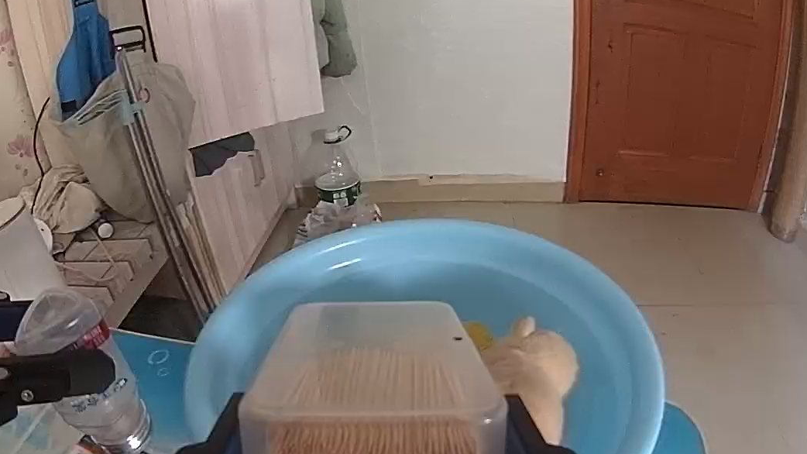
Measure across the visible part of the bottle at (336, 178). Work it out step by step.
Actual span ~ 25.9 cm
Edges: (328, 130), (342, 206)
Span in the image = sqrt((342 - 328)**2 + (206 - 130)**2) = 77 px
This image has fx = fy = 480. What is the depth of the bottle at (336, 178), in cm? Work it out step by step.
Depth = focal length * actual span / span in the image = 480 * 25.9 / 77 = 161.5 cm
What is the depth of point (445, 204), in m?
1.667
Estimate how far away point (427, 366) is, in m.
0.121
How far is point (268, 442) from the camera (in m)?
0.102
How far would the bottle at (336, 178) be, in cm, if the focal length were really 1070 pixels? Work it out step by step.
Depth = focal length * actual span / span in the image = 1070 * 25.9 / 77 = 359.9 cm
